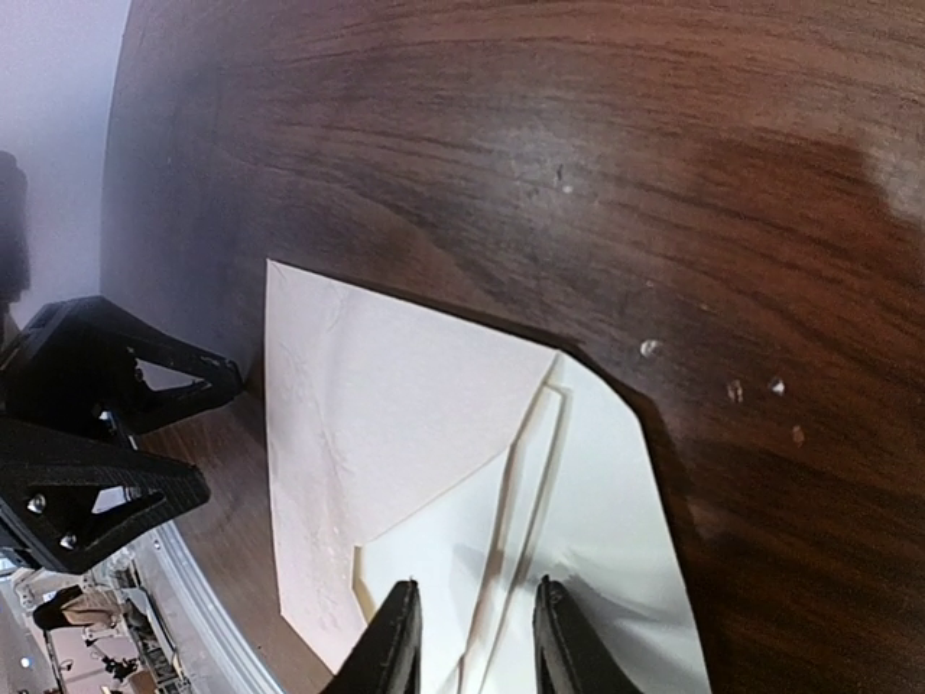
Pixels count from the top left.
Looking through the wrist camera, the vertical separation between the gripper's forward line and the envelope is 2.2 centimeters up.
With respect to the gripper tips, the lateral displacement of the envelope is 0.6 centimeters to the left.
